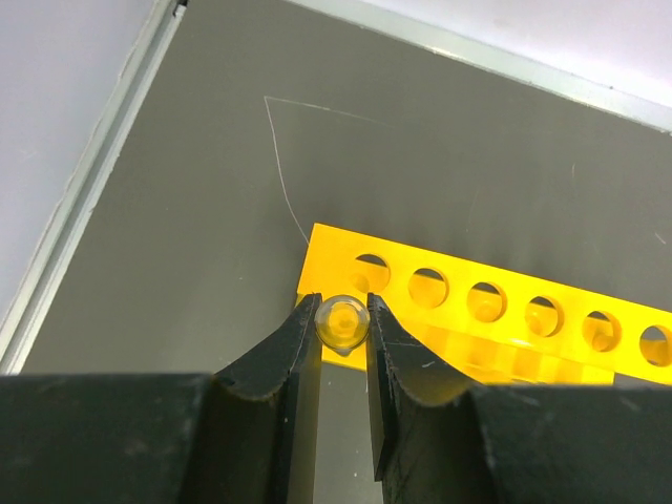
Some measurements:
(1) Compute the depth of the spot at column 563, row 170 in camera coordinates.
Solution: Its depth is about 0.329 m.
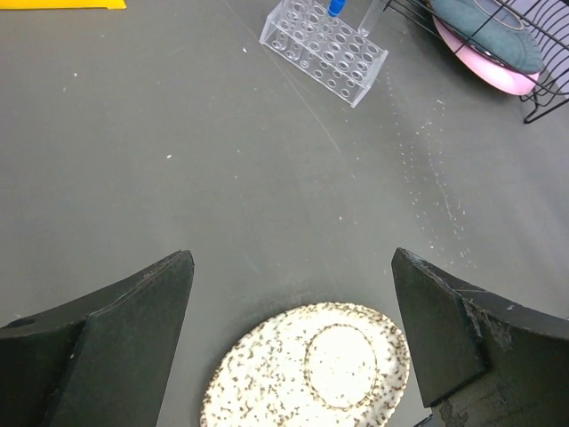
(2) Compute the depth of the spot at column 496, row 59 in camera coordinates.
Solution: Its depth is about 0.460 m.
